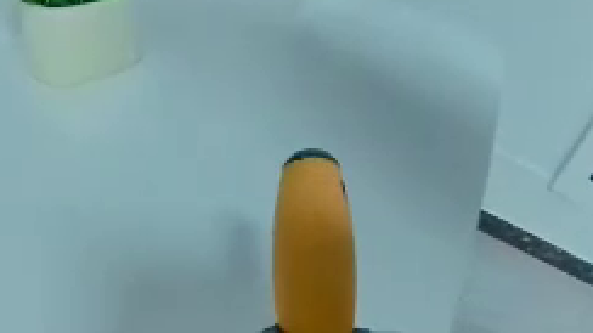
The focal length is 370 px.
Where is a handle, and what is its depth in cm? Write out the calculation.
Location: (314, 280)
Endpoints: (275, 311), (356, 311)
Apparent size = 356 - 275 = 81 px
True size: about 2.2 cm
Depth = focal length * true size / apparent size = 370 * 2.2 / 81 = 10.0 cm
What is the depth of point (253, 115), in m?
0.344
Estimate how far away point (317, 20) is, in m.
0.579
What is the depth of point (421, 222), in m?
0.279
